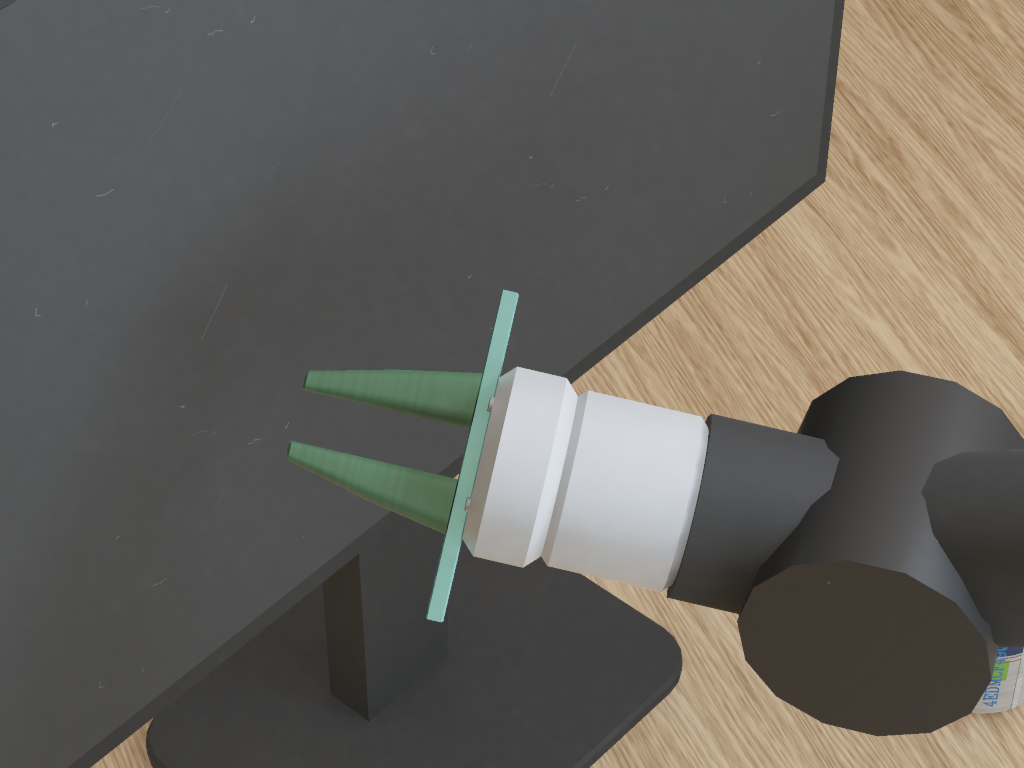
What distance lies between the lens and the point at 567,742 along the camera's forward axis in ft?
3.977

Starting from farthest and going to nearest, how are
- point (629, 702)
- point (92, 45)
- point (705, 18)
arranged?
point (629, 702) → point (705, 18) → point (92, 45)

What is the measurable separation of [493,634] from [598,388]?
18.9 cm

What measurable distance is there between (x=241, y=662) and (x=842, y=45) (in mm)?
603

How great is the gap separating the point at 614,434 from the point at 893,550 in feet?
0.328

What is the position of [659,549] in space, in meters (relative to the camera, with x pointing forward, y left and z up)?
(0.864, -0.049, -0.055)

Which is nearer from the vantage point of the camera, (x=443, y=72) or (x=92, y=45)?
(x=92, y=45)

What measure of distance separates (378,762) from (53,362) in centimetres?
36.8

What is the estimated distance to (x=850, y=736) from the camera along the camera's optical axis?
1.227 metres

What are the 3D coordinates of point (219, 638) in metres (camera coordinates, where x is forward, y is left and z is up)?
(1.066, 0.119, -0.104)

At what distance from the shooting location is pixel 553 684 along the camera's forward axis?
1237mm

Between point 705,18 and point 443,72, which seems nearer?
point 443,72

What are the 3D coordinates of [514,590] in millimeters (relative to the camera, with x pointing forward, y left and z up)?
(1280, -1, -101)

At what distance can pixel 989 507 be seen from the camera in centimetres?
83.6

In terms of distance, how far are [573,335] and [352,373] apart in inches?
11.81

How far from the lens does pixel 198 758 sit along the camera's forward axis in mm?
1206

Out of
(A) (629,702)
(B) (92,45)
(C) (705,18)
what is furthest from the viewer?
(A) (629,702)

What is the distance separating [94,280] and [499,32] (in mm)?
208

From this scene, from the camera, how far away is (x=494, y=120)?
104.1 centimetres

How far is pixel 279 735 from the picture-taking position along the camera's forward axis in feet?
3.987

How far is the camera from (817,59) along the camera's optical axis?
1.231 m

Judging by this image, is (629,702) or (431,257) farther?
(629,702)

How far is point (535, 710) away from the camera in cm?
122.6
